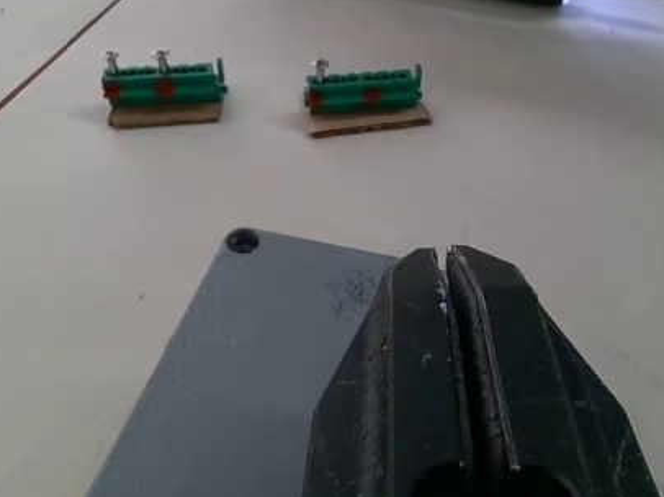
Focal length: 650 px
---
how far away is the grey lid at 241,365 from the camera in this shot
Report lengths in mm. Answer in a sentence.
The depth of the grey lid at 241,365 is 132 millimetres.
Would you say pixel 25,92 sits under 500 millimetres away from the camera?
yes
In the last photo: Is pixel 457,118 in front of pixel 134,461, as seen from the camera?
no
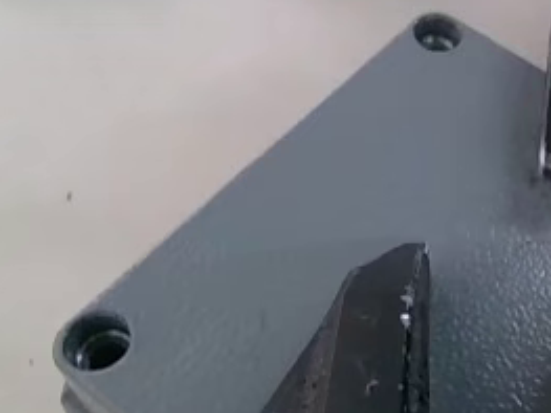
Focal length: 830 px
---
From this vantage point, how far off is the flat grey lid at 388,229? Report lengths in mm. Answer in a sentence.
The distance between the lens and the flat grey lid at 388,229 is 111 millimetres.
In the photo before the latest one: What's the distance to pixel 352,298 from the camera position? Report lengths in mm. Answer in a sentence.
The range from the camera to pixel 352,298 is 142 millimetres.
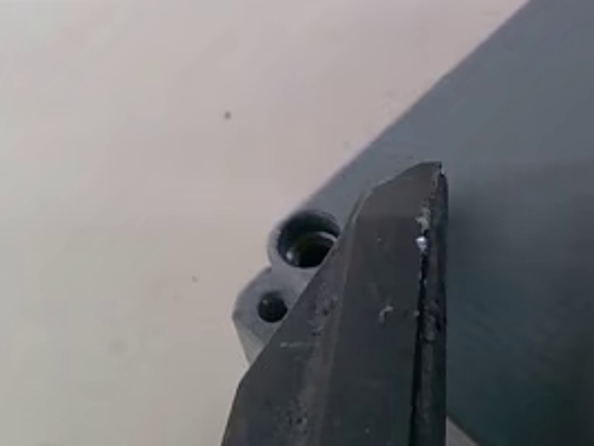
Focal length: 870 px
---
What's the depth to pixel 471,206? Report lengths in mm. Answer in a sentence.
From the viewpoint of this photo, pixel 471,206 is 106 millimetres away.
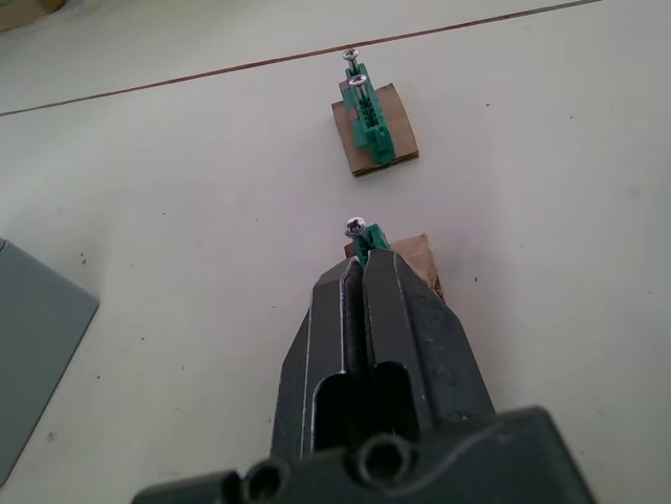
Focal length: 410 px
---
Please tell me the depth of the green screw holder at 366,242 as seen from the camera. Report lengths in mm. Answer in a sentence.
The estimated depth of the green screw holder at 366,242 from the camera is 104 millimetres.
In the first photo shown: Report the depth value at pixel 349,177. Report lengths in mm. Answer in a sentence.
The camera depth at pixel 349,177 is 247 millimetres.
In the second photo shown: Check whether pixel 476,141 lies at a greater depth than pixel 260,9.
no
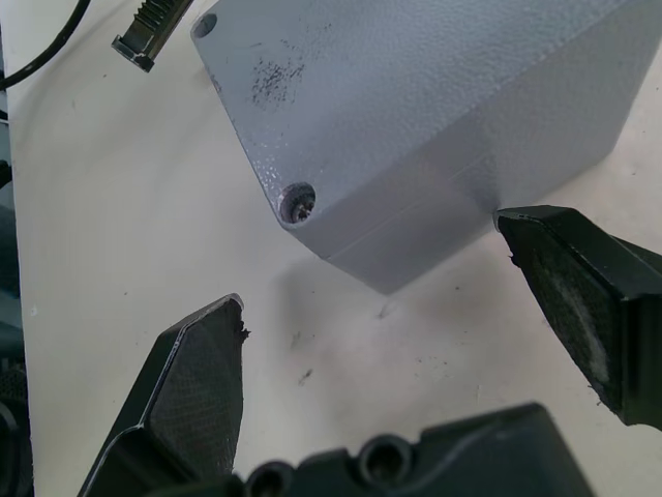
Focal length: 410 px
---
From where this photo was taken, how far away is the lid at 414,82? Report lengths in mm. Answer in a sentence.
Looking through the camera, the lid at 414,82 is about 72 millimetres away.
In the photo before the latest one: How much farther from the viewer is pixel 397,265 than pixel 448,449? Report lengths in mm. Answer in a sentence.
The camera's distance to pixel 397,265 is greater than its distance to pixel 448,449 by 33 millimetres.
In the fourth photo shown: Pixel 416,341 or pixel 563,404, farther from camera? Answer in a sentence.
Between pixel 416,341 and pixel 563,404, the more distant from the lens is pixel 563,404.
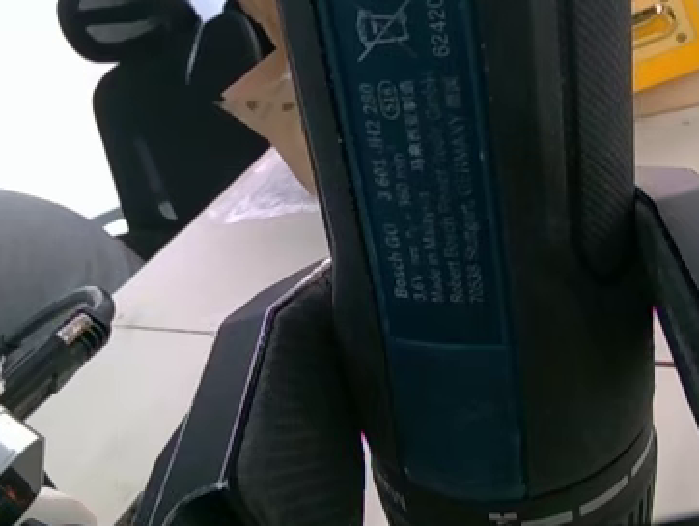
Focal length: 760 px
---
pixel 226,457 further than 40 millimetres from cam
yes
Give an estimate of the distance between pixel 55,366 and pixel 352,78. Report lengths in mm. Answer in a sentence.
The vector from pixel 55,366 to pixel 352,78 has a length of 132 millimetres.
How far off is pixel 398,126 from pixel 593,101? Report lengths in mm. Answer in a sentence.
The segment joining pixel 593,101 and pixel 398,126 has a length of 18 millimetres.
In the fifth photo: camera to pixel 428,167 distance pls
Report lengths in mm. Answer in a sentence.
In camera coordinates, pixel 428,167 has a depth of 74 millimetres.
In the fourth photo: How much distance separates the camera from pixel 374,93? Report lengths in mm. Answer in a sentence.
The picture puts pixel 374,93 at a depth of 156 millimetres.
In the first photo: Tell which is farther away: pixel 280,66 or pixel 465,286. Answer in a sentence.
As for pixel 280,66 and pixel 465,286, the farther away is pixel 280,66.
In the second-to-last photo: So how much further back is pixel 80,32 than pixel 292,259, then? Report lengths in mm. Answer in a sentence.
How much farther pixel 80,32 is than pixel 292,259 from the camera: 82 millimetres.
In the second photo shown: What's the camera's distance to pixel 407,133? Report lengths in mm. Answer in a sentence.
Along the camera's viewing axis, pixel 407,133 is 120 millimetres out.
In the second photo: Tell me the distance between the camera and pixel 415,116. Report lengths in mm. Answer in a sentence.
The distance between the lens and pixel 415,116 is 122 millimetres.
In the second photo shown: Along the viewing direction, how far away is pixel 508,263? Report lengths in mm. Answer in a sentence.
Pixel 508,263 is at a depth of 106 millimetres.
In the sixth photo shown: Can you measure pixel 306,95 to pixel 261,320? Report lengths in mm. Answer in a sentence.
The straight-line distance between pixel 306,95 and pixel 261,320 is 24 millimetres.
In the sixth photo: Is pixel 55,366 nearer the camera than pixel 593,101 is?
no
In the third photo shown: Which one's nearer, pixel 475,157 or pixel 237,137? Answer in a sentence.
Of pixel 475,157 and pixel 237,137, the lower depth value goes to pixel 475,157.
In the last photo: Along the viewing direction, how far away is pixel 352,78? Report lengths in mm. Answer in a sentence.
By my estimate, pixel 352,78 is 64 millimetres from the camera.
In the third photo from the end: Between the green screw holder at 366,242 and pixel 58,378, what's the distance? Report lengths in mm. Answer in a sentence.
The estimated distance from pixel 58,378 to the green screw holder at 366,242 is 117 millimetres.
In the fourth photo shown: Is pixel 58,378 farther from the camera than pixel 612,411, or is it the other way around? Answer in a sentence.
Between pixel 58,378 and pixel 612,411, the object deeper in the scene is pixel 58,378.
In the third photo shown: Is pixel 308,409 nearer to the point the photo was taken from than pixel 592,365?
yes
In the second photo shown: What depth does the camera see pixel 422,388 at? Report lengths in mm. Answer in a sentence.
The camera depth at pixel 422,388 is 77 millimetres.
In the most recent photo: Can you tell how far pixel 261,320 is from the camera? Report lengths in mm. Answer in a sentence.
From where the picture was taken, pixel 261,320 is about 78 millimetres away.
